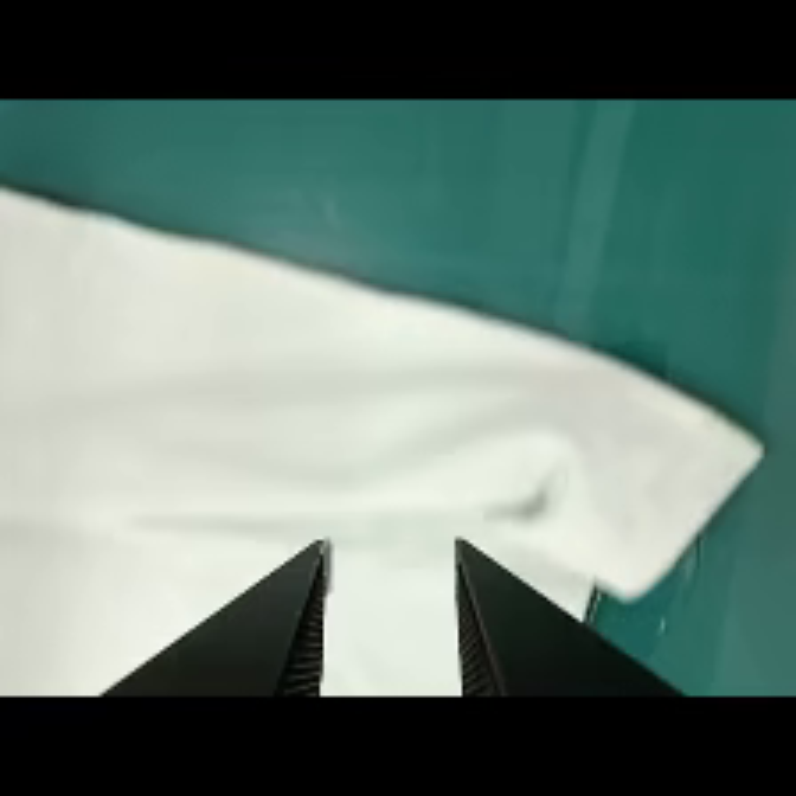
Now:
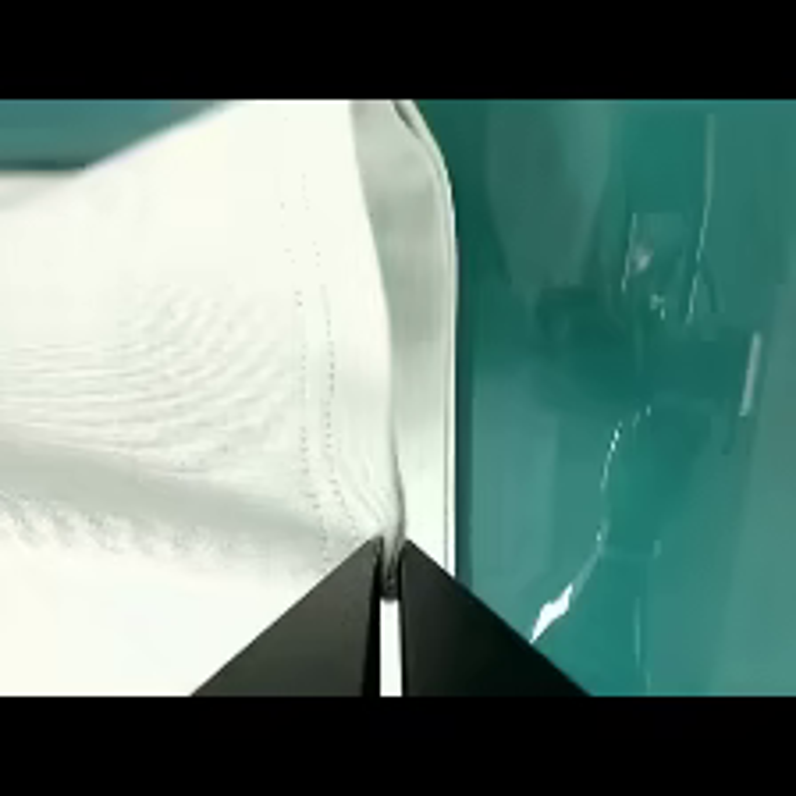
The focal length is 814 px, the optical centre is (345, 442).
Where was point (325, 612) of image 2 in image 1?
on the gripper
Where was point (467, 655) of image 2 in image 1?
on the gripper
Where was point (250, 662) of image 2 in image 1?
on the gripper
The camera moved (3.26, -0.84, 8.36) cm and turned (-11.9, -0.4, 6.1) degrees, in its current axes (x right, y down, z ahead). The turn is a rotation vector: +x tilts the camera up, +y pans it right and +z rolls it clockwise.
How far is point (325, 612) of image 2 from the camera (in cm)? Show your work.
Match in image 1: it moves with the camera, so can't triangulate
Depth by eye ≈ 12.9 cm
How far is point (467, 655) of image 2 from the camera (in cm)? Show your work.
Match in image 1: it moves with the camera, so can't triangulate
Depth by eye ≈ 11.3 cm
